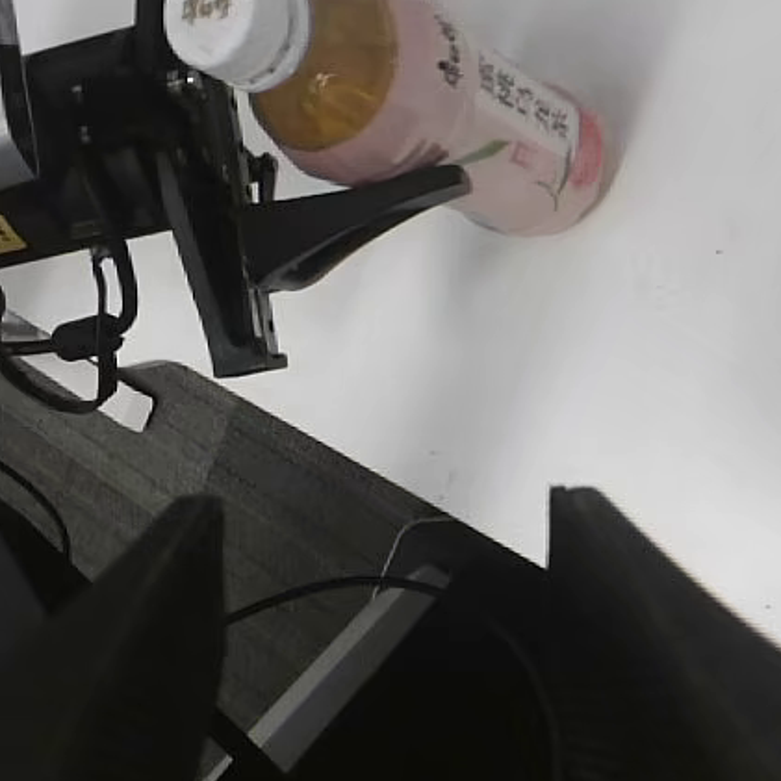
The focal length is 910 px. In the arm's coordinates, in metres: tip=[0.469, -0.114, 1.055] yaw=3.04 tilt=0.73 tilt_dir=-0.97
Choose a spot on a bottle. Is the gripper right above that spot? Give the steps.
Bottle: at (436, 91)
Where the gripper would land: (726, 495)
Offset right in the picture ≈ -0.058 m
Offset up in the picture ≈ 0.130 m
Picture right, in the arm's axes = (cos(yaw), sin(yaw)) = (cos(3.04), sin(3.04)) = (-0.995, 0.101)
Picture up, in the arm's axes = (-sin(yaw), cos(yaw)) = (-0.101, -0.995)
Move = offset right × picture right + offset up × picture up = -0.058 × (-0.995, 0.101) + 0.130 × (-0.101, -0.995) = (0.045, -0.135) m
New position = tip + move = (0.469, -0.114) + (0.045, -0.135) = (0.514, -0.249) m
Distance to move = √(0.045² + (-0.135)²) = 0.142 m
Lined up (within 0.02 m)? 0.142 ≥ 0.02, so no
